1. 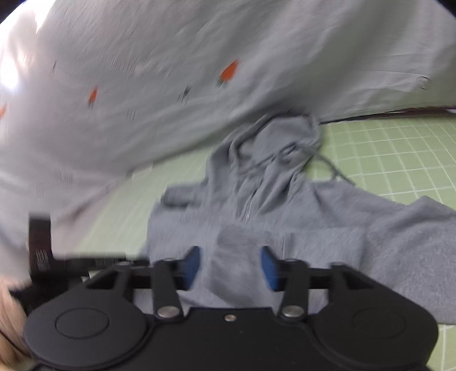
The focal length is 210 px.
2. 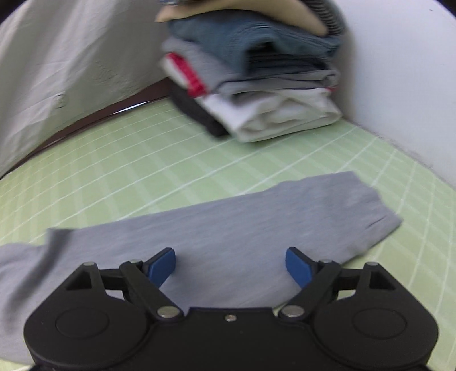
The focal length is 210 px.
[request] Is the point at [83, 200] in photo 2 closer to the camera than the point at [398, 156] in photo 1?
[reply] Yes
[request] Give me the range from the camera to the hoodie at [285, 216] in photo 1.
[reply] 0.280 m
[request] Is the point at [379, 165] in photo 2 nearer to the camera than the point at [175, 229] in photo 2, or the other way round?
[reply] The point at [175, 229] in photo 2
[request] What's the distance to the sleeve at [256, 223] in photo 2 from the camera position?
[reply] 0.186 m
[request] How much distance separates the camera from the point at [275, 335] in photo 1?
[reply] 0.047 m
